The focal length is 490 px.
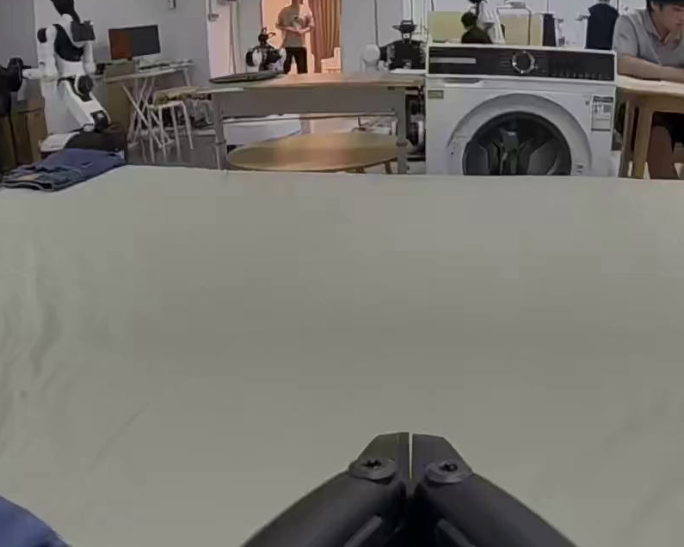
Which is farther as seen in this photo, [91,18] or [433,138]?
[91,18]

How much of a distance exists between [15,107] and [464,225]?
498.6 cm

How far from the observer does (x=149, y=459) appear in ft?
1.10

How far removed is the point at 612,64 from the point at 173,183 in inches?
49.04

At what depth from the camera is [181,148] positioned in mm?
4380

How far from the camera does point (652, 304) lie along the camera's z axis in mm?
469

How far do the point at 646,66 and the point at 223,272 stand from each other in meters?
1.94

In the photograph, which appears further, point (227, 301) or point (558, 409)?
point (227, 301)

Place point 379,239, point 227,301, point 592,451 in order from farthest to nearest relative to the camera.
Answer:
point 379,239, point 227,301, point 592,451

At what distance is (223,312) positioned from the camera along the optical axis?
527mm

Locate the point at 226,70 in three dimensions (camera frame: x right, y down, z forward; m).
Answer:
(-1.609, -2.678, 6.104)

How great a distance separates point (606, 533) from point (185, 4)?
6687 mm

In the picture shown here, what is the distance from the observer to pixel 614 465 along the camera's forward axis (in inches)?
11.43

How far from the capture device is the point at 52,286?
1.947 ft

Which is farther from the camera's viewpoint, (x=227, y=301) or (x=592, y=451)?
(x=227, y=301)

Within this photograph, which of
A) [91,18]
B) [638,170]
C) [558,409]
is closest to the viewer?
[558,409]

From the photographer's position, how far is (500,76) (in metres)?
1.29

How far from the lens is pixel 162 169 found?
1.19 m

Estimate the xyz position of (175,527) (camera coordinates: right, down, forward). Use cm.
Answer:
(-11.1, 16.4, 28.2)

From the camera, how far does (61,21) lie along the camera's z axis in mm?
3117

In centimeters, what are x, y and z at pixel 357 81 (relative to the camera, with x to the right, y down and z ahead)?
(4.0, -61.8, 149.6)

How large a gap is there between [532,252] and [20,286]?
704 mm

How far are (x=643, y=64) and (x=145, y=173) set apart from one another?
6.310ft
